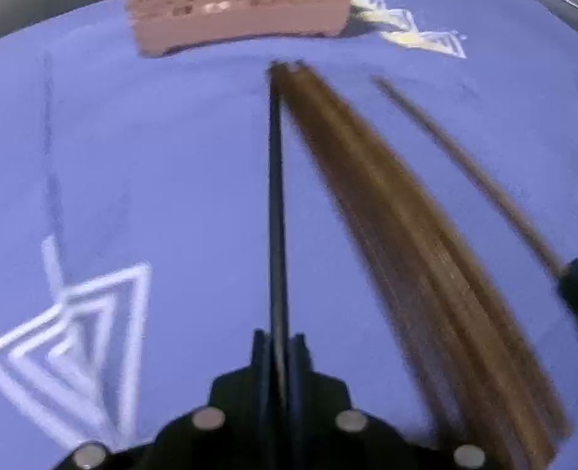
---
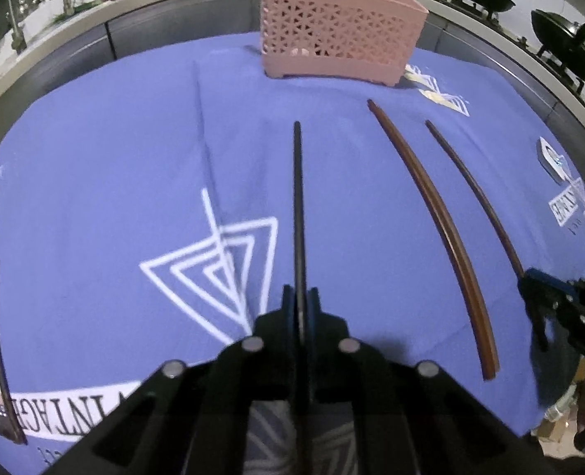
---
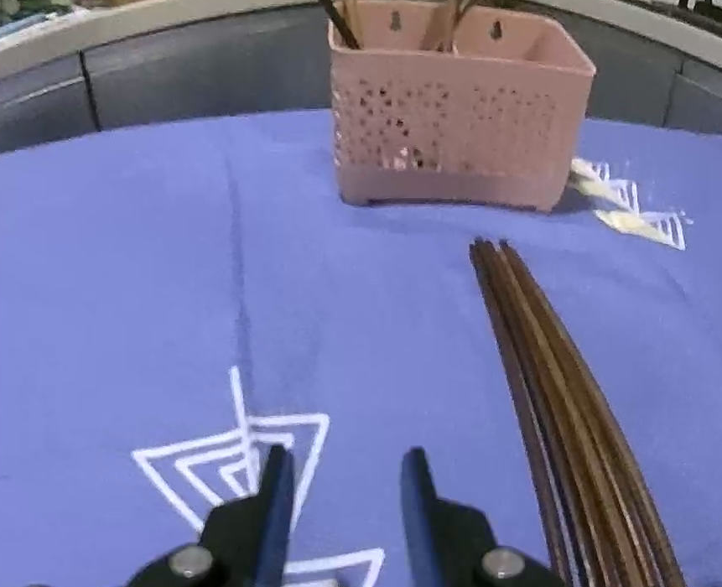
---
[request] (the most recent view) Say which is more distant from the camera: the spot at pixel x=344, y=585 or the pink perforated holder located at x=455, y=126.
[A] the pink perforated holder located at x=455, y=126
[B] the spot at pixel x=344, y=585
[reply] A
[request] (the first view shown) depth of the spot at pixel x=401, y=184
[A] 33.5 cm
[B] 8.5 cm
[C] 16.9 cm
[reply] C
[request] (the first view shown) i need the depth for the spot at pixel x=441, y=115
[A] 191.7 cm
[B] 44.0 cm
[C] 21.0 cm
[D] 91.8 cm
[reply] C
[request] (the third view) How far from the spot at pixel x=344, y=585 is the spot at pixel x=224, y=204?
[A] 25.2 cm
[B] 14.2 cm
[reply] A
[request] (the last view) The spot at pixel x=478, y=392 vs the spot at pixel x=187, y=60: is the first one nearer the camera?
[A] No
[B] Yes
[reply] B
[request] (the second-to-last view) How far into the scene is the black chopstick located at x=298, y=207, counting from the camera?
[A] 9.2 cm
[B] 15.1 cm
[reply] B
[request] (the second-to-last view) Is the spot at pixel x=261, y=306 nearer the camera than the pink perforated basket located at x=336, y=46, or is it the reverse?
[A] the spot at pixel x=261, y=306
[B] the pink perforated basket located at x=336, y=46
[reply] A
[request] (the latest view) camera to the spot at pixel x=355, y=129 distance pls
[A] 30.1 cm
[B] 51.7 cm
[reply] A
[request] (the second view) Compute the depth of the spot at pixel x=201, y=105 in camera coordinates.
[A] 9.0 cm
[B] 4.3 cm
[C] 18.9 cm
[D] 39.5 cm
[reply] C
